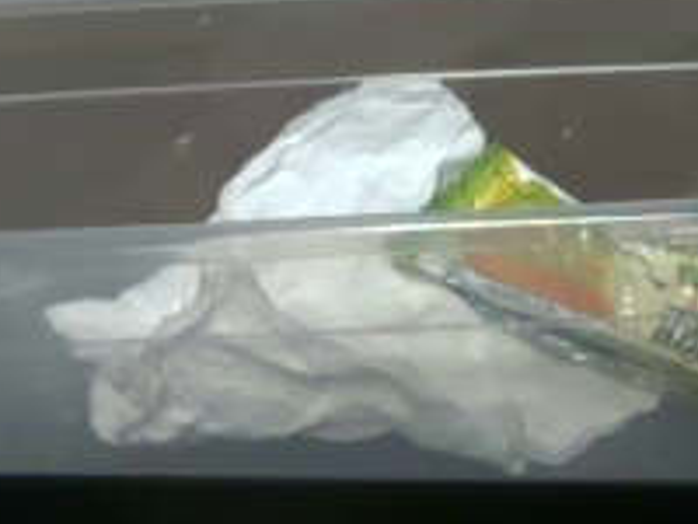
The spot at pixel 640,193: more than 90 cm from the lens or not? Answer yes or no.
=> No.
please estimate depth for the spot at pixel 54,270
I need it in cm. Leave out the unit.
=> 26.0
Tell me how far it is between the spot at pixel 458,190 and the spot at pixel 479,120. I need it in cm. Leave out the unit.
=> 3.6
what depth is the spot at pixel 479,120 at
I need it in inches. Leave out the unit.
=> 14.5
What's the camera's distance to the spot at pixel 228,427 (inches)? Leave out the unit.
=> 11.4
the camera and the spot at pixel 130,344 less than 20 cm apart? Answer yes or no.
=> No.
